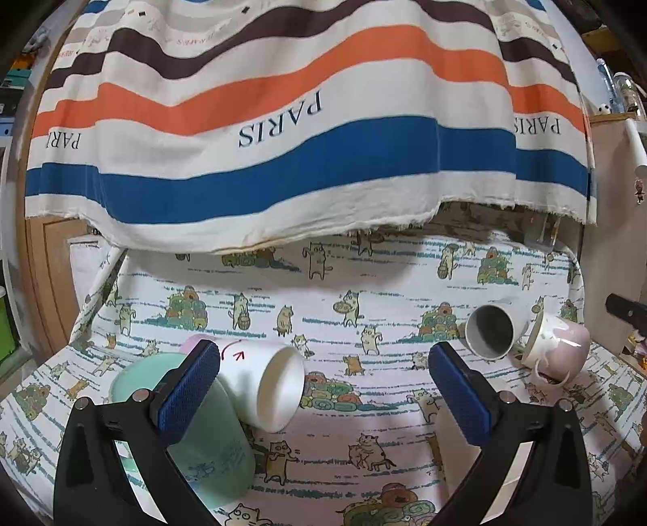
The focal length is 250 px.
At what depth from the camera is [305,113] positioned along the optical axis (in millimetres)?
240

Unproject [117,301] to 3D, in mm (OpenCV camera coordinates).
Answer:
(-320, 48, 289)

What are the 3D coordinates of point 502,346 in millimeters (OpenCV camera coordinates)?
(270, 114, 287)

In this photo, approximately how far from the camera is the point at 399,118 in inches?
8.12

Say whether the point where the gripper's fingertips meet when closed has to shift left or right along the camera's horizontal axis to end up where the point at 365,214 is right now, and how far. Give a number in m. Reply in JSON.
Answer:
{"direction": "right", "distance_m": 0.042}

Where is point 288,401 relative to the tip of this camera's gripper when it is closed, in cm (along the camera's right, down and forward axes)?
(-3.2, 9.1, 8.4)

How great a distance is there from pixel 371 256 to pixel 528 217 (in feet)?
1.167

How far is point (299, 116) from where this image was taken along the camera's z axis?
0.810 feet

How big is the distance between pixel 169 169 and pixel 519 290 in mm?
598

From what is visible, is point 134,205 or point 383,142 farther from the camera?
point 134,205

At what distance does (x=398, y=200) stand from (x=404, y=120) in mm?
85

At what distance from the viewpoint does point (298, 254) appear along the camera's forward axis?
1.110 feet

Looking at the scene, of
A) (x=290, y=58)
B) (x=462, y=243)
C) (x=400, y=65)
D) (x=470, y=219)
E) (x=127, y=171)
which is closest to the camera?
(x=400, y=65)

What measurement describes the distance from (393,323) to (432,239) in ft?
0.451

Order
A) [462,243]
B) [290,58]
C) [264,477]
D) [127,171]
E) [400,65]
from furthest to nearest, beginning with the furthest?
[462,243] → [290,58] → [127,171] → [400,65] → [264,477]

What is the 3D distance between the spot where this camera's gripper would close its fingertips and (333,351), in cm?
20.5

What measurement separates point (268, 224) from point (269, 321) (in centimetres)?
15.4

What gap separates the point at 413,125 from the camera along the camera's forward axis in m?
0.209

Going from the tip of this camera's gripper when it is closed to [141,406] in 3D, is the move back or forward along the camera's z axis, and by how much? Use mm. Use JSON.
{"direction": "back", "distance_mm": 73}

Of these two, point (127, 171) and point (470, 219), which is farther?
point (470, 219)

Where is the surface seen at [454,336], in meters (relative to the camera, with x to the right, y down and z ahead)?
(0.212, 0.106, 0.347)

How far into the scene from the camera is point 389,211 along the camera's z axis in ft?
0.758

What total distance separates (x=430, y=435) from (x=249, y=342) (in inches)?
7.27

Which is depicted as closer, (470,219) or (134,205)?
(134,205)

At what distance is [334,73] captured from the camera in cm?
21.7

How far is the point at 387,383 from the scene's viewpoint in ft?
0.836

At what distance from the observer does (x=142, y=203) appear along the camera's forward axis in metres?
0.246
